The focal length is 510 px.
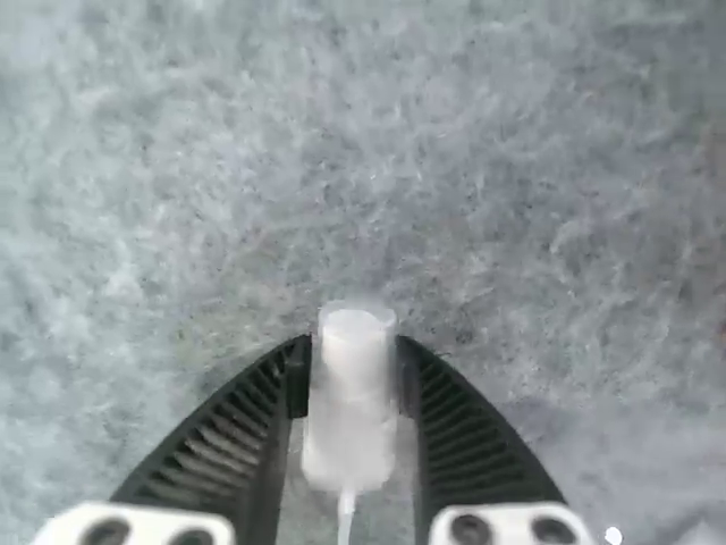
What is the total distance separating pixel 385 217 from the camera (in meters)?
0.142

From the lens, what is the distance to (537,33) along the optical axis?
0.127 m

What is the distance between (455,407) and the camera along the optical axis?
106 millimetres

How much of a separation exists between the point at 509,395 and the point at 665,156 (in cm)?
7.6

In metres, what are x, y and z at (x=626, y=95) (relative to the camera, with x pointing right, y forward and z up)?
(0.063, 0.128, 0.044)

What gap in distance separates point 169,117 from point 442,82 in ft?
0.249

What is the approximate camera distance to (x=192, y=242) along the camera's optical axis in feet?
0.494

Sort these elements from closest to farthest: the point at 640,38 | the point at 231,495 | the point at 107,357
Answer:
the point at 231,495 < the point at 640,38 < the point at 107,357

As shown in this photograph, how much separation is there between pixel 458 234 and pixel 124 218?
9.8cm

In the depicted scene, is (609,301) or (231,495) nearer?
(231,495)

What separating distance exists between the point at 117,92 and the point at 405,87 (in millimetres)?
81

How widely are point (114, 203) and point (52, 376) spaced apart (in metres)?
0.063

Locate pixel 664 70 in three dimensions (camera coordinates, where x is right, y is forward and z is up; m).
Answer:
(0.071, 0.125, 0.049)

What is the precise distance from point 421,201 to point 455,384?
5.2cm

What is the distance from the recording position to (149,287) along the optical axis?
155 mm

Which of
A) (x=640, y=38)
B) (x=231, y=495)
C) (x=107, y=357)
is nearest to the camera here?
(x=231, y=495)

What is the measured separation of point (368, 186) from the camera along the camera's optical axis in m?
0.141

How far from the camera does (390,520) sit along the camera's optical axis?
163 mm

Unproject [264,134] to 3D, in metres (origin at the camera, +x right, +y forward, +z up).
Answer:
(-0.030, 0.141, 0.038)

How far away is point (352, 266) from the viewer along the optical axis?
0.146 meters

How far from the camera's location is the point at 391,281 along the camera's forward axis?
0.146 m

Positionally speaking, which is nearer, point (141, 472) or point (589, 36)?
point (141, 472)

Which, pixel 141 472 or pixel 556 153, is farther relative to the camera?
pixel 556 153
